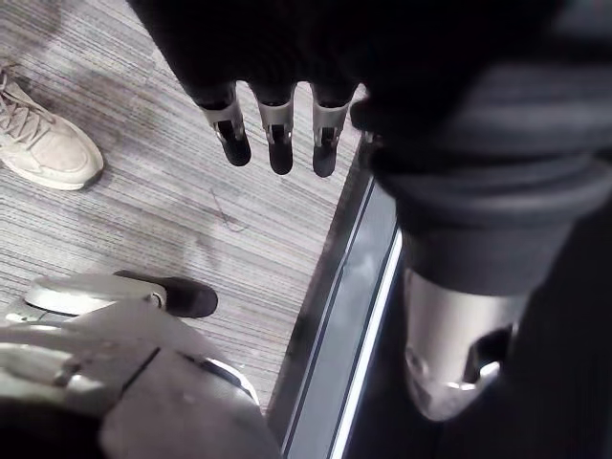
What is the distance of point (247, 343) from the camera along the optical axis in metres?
0.57

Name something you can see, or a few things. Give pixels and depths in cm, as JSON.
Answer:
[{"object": "floor", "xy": [143, 219], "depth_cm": 51.6}]

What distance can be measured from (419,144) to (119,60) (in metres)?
0.66

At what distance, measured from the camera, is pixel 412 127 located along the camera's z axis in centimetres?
6.0

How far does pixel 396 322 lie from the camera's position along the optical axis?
0.52m

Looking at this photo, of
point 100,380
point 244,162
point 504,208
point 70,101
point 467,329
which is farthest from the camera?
point 70,101

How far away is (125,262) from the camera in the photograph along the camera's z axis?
1.642ft

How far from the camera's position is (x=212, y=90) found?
99 millimetres

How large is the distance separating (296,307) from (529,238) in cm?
57.7

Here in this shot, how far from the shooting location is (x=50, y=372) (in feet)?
0.39

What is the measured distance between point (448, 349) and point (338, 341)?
1.452 ft

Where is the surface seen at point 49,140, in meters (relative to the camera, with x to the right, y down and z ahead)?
(-0.392, -0.143, 0.427)

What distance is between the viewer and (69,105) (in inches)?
19.11

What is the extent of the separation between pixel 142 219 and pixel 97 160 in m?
0.11

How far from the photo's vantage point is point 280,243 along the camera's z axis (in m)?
0.61

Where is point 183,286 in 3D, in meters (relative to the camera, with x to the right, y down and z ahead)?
(-0.237, 0.089, 0.523)

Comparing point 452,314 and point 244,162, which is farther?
point 244,162

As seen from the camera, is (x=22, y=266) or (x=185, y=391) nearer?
(x=185, y=391)
